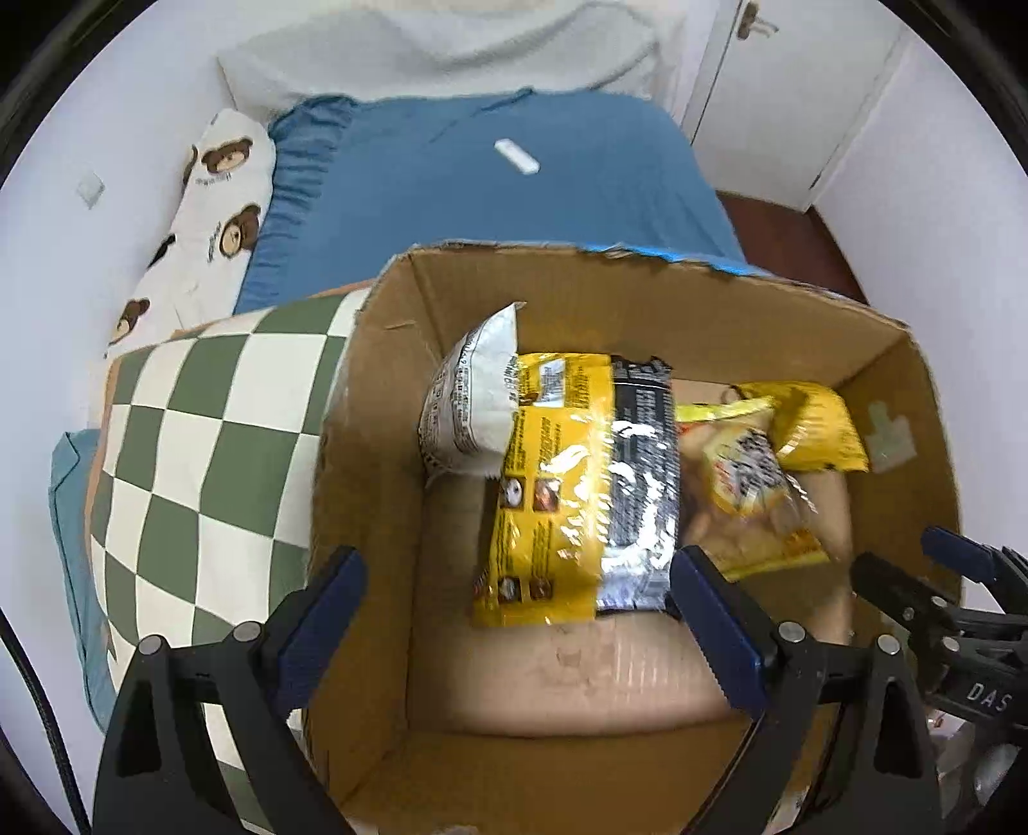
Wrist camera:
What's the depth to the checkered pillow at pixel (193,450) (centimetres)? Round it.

23 centimetres, roughly.

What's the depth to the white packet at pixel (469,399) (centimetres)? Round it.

18 centimetres, roughly.

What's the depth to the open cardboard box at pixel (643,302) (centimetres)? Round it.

19 centimetres, roughly.

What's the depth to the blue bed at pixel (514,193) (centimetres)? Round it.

76 centimetres, roughly.

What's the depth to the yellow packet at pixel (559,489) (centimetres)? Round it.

19 centimetres, roughly.

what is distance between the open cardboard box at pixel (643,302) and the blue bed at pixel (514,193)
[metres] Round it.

Estimated: 0.74 metres.

